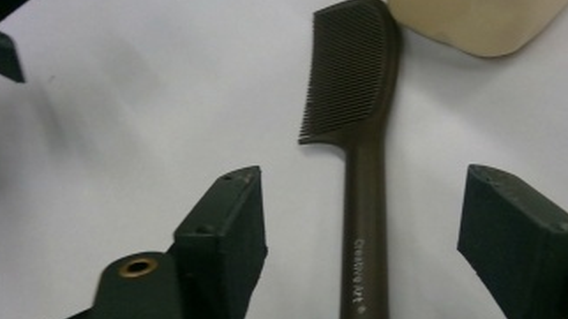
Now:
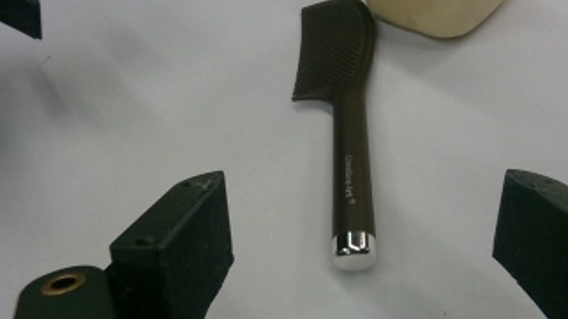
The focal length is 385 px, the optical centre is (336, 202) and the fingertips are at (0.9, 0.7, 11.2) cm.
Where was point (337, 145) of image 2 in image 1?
[348, 206]
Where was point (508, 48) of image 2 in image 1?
out of view
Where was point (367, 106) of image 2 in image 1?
[386, 150]
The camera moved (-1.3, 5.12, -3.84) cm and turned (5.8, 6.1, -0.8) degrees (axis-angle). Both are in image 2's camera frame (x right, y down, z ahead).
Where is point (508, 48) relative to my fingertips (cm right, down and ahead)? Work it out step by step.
Same point in image 1: out of view, so can't triangulate
Depth ≈ 22.8 cm
Right of the camera = (x - centre x) × depth / focal length = (508 - 336) × 22.8 / 385 = 10.2 cm
Down from the camera = (y - centre y) × depth / focal length = (48 - 202) × 22.8 / 385 = -9.1 cm
From the fingertips = (right, down, depth) - fingertips = (10.2, -9.1, 22.8) - (0.9, 0.7, 11.2) = (9.3, -9.8, 11.6) cm
Would closing now pinch that exact spot? no
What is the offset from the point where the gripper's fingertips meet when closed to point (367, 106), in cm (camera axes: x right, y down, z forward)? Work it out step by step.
Same point in image 1: (386, 150)
Lens distortion: small
Without the rotation = (386, 150) rotated by (-5.8, -6.1, 0.8) degrees = (345, 190)
Shift in y = 190 - 106 = 84 px
Pixels from centre = 190 - 202 = -12 px
Depth = (focal length × move down - pixels from centre × move ahead) / shift = (385 × 5.12 - (-12) × (-3.84)) / 84 = (1971.2 - 46.08) / 84 = 1925.12 / 84 = 22.9 cm
Right of the camera = (x - centre x) × depth / focal length = (367 - 336) × 22.9 / 385 = 1.8 cm
Down from the camera = (y - centre y) × depth / focal length = (106 - 202) × 22.9 / 385 = -5.7 cm
From the fingertips = (right, down, depth) - fingertips = (1.8, -5.7, 22.9) - (0.9, 0.7, 11.2) = (0.9, -6.4, 11.7) cm
Would closing now pinch that exact spot? no
